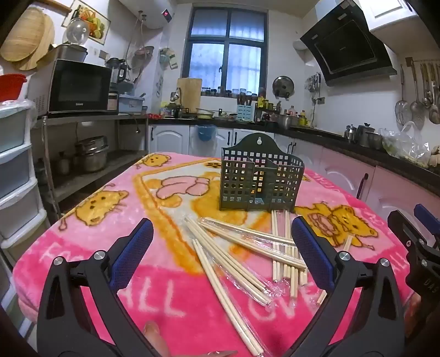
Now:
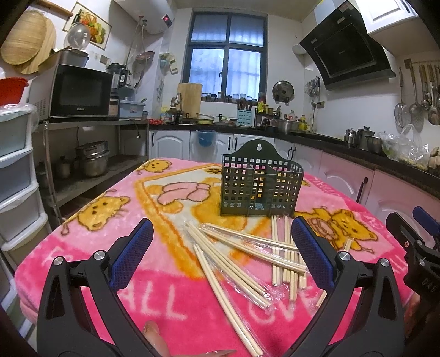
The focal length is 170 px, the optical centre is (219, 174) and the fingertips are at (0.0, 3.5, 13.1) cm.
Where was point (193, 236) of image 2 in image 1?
[192, 231]
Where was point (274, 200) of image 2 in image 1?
[274, 194]
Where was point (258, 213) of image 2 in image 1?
[258, 207]
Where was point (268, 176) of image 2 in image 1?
[268, 170]
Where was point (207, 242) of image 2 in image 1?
[206, 237]
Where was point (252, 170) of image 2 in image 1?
[252, 164]
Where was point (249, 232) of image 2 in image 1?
[249, 227]
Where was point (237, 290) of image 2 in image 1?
[237, 286]
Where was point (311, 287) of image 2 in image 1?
[312, 284]
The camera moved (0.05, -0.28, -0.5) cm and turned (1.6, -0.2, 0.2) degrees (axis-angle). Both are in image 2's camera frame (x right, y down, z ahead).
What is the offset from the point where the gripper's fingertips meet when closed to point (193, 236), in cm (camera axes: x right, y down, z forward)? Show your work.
Match in image 1: (192, 231)
Lens distortion: small
Corrected for the turn = (192, 231) rotated by (-1.6, 0.2, -0.2) degrees = (193, 236)
Shift in x = 193 - 193 = 0 px, too small to triangulate
Estimated depth ≈ 27.3 cm
Right of the camera ≈ -4.5 cm
Down from the camera ≈ 10.6 cm
From the fingertips = (right, down, depth) - fingertips = (-4.5, 10.6, 27.3) - (0.0, 3.5, 13.1) = (-4.5, 7.1, 14.2) cm
If I closed now, would that point be between the fingertips? no
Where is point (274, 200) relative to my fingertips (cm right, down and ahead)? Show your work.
Match in image 1: (274, 194)
Lens distortion: small
Corrected for the turn = (274, 194) rotated by (-1.6, 0.2, -0.2) degrees = (275, 199)
Shift in x = 275 - 274 = 1 px, too small to triangulate
Estimated depth ≈ 35.0 cm
Right of the camera ≈ 11.7 cm
Down from the camera ≈ 5.4 cm
From the fingertips = (right, down, depth) - fingertips = (11.7, 5.4, 35.0) - (0.0, 3.5, 13.1) = (11.7, 1.9, 21.9) cm
If I closed now, would that point be between the fingertips? no
